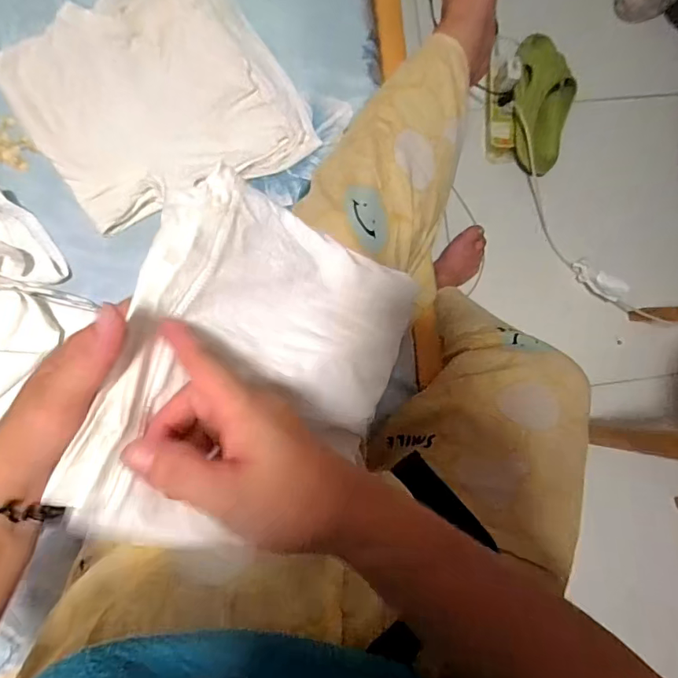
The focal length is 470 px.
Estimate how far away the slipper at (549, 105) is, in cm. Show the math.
Edges: (548, 37), (539, 177)
Physical size across the line of sight ~ 27.4 cm
Apparent size = sqrt((548 - 539)**2 + (177 - 37)**2) = 140 px
Depth = focal length * physical size / apparent size = 470 * 27.4 / 140 = 92.0 cm
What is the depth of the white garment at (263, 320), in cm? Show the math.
Edges: (244, 180), (92, 537)
Physical size across the line of sight ~ 26.1 cm
Apparent size = sqrt((244 - 92)**2 + (537 - 180)**2) = 388 px
Depth = focal length * physical size / apparent size = 470 * 26.1 / 388 = 31.6 cm
